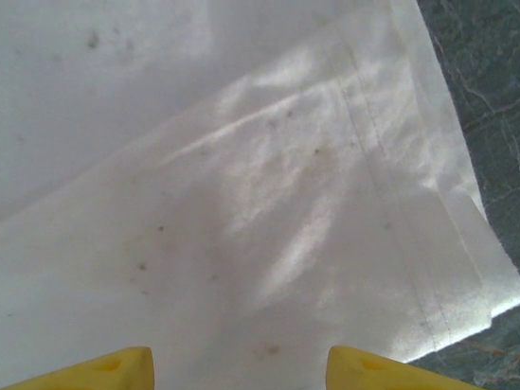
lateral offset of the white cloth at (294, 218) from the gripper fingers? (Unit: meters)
Right by 0.019 m
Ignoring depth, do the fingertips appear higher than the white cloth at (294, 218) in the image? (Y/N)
N
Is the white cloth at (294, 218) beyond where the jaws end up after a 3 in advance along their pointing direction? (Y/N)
N
